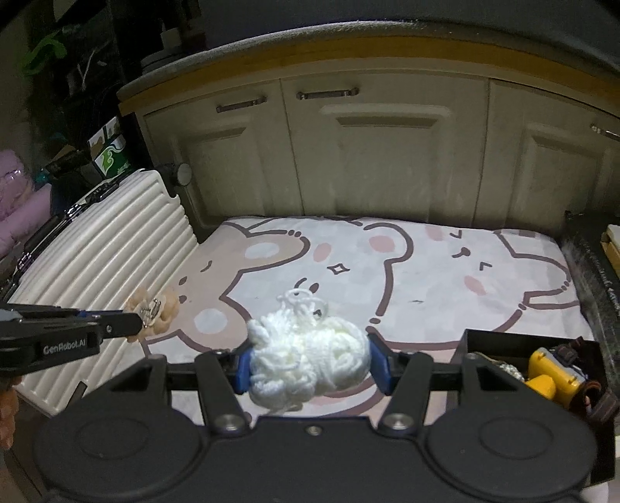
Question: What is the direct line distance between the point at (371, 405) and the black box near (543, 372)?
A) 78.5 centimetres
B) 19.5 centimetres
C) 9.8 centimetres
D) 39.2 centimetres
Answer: B

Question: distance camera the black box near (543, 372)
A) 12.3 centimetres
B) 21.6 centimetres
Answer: B

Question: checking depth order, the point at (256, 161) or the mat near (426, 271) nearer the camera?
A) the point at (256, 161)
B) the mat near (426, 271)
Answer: B

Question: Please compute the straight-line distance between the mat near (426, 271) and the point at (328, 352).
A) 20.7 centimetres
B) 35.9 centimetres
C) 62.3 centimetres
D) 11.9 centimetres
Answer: B

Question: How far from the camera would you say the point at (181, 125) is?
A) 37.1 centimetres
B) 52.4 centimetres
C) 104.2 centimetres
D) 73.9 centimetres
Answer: B

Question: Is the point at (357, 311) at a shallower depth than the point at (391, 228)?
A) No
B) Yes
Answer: B

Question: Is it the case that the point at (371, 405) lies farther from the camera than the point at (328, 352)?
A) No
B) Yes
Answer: B

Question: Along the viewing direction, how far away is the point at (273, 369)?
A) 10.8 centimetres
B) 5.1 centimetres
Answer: A

